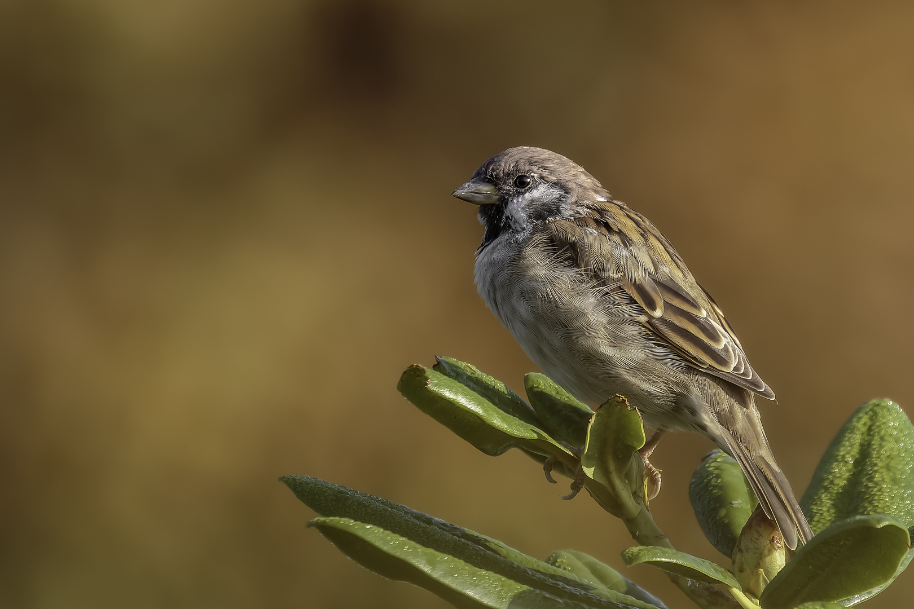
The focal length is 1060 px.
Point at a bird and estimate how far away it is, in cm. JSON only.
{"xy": [619, 313], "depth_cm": 27.4}
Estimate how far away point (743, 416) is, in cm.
26.2
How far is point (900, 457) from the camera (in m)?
0.208
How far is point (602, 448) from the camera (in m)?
0.181
